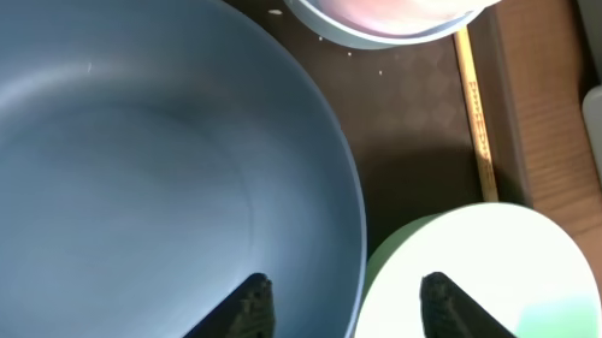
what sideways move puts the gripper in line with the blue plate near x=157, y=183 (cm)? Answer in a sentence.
The lateral move that lines the hand up with the blue plate near x=157, y=183 is 8.5cm left.
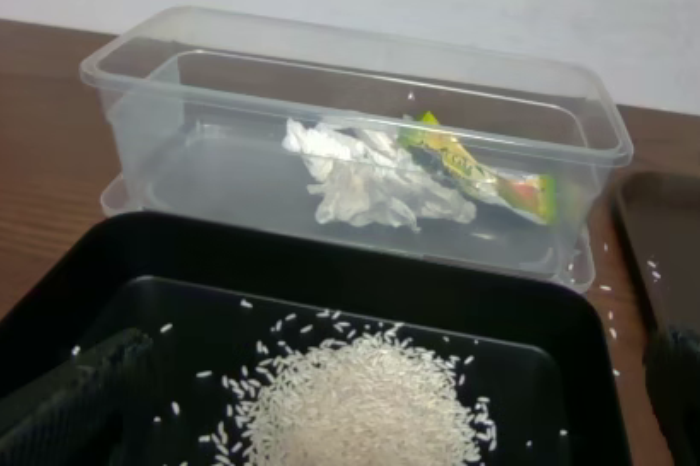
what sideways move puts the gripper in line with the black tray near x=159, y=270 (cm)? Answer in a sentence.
The lateral move that lines the hand up with the black tray near x=159, y=270 is 13.9cm left.
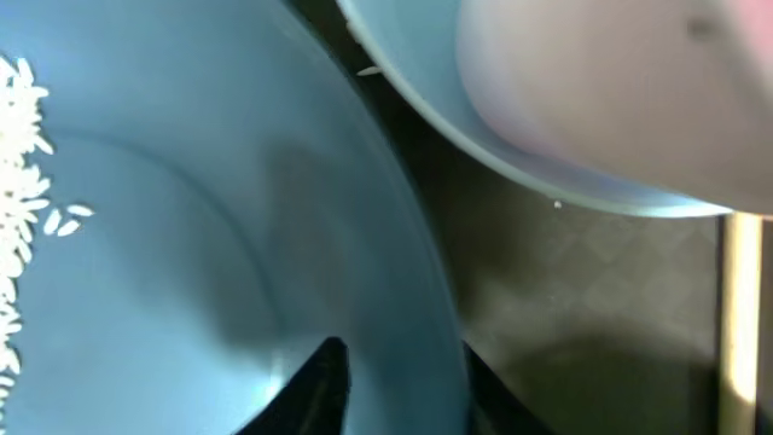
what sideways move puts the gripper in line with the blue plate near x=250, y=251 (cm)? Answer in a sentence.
The lateral move that lines the hand up with the blue plate near x=250, y=251 is 4.1cm left.
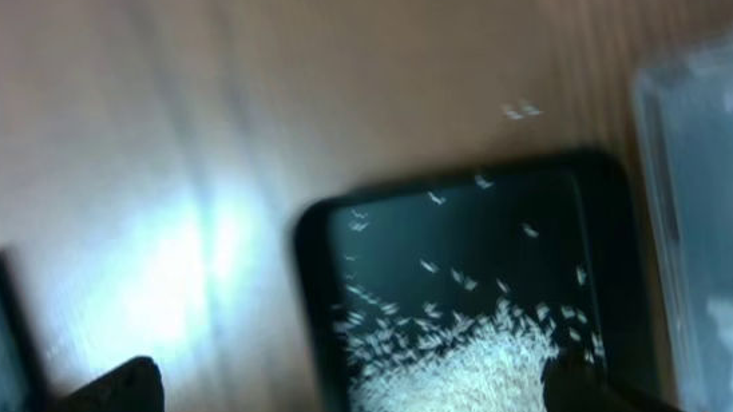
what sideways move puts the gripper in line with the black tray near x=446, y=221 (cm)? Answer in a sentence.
The lateral move that lines the hand up with the black tray near x=446, y=221 is 6.1cm right.
